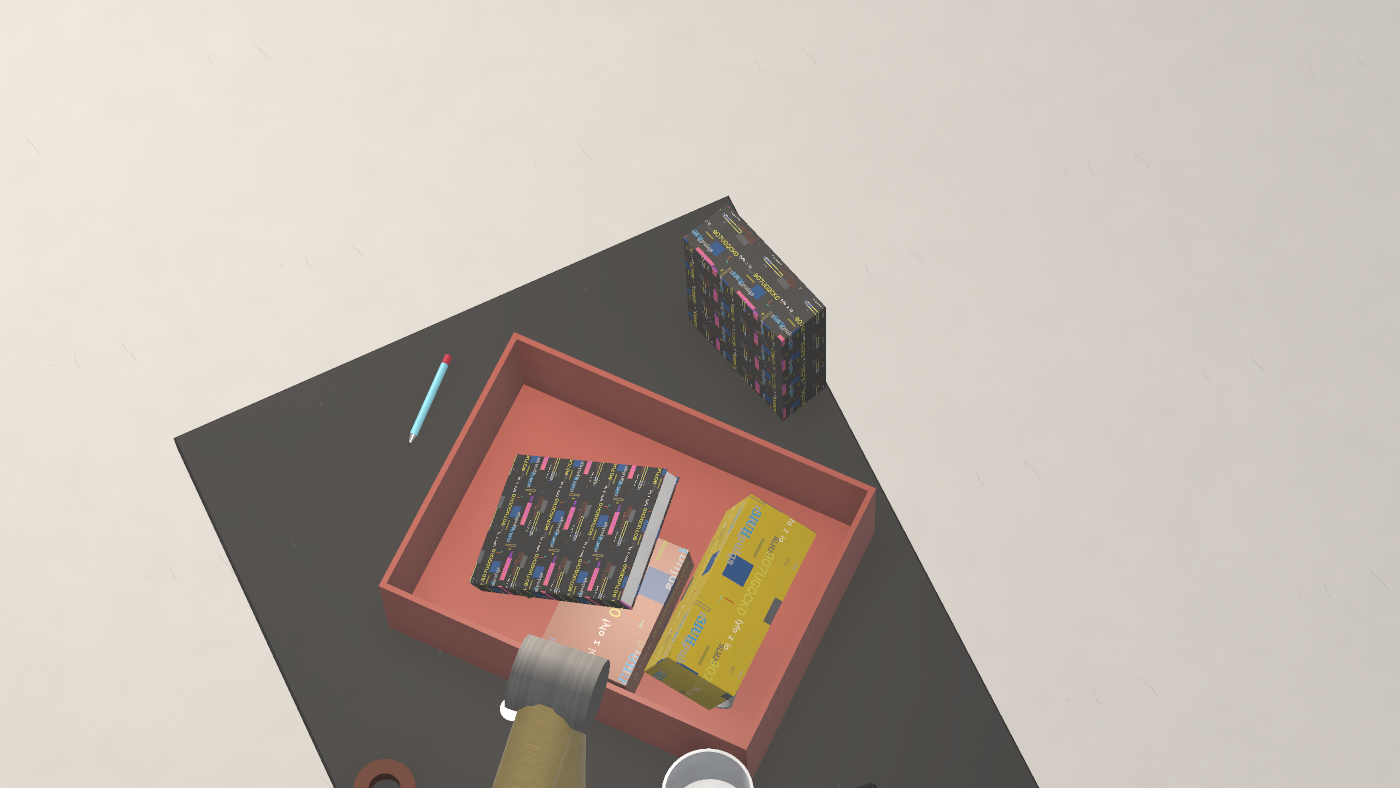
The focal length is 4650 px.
Operator: I need the actual distance from the box at pixel x=755, y=311 to the spot at pixel x=578, y=588, not the on-screen one.
(A) 1.1 ft
(B) 0.5 ft
(C) 2.2 ft
(D) 0.2 ft
Robot: A
Operator: How far away does the box at pixel x=755, y=311 sit from the point where this was shot?
(A) 7.2 ft
(B) 15.0 ft
Robot: B
Operator: What distance separates the book at pixel x=574, y=531 from the pen at pixel x=429, y=397?
(A) 0.6 ft
(B) 0.3 ft
(C) 0.4 ft
(D) 0.9 ft
Robot: D
Operator: How much distance lies between the spot at pixel x=777, y=725 and the spot at pixel x=870, y=697, point to point?
(A) 0.3 ft
(B) 1.3 ft
(C) 2.5 ft
(D) 0.6 ft
Robot: A
Operator: Give me the range from the camera to the pen at pixel x=429, y=397.
(A) 15.7 ft
(B) 9.3 ft
Robot: A
Operator: Report the depth value at the book at pixel x=574, y=531.
(A) 15.1 ft
(B) 25.0 ft
Robot: A
Operator: If you stretched a string from the spot at pixel x=268, y=525 straight to the spot at pixel x=707, y=574, how long would it be?
(A) 1.6 ft
(B) 3.2 ft
(C) 0.8 ft
Robot: A
